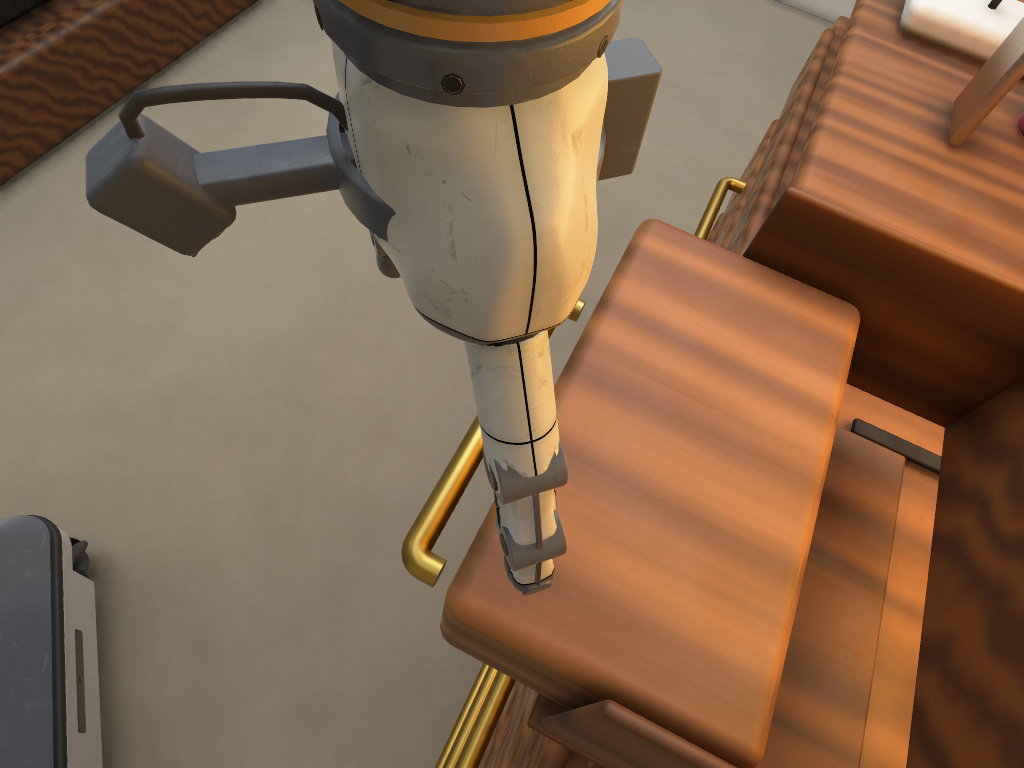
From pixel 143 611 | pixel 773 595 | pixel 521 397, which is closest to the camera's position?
pixel 521 397

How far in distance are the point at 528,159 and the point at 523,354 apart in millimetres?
54

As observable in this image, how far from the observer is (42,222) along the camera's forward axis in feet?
4.684

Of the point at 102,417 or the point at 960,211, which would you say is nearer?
the point at 960,211

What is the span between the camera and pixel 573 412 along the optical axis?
0.307 metres

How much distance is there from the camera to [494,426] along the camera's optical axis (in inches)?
6.88

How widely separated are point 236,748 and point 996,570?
1.053 meters

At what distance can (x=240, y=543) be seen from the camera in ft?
3.739

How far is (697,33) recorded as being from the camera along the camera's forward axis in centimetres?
215.8

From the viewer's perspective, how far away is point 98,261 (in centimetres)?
139.6

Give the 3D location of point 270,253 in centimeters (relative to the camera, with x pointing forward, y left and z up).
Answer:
(146.7, 55.3, 29.9)

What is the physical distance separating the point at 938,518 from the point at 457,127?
0.401 meters

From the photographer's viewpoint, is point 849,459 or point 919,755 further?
point 849,459

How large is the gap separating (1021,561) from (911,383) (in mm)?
133

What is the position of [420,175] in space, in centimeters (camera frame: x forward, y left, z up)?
(12.6, 1.8, 4.1)

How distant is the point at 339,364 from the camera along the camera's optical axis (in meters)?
1.347

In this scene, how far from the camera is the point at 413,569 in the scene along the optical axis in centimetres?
33.4

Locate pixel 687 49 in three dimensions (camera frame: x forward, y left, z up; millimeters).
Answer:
(2102, -576, 1098)

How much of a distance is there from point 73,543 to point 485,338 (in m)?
1.173

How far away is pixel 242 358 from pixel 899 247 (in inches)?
48.97

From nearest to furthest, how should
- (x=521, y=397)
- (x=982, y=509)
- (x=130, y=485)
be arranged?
(x=521, y=397) < (x=982, y=509) < (x=130, y=485)

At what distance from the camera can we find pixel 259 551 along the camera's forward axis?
1.137m

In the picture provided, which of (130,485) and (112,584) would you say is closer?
(112,584)
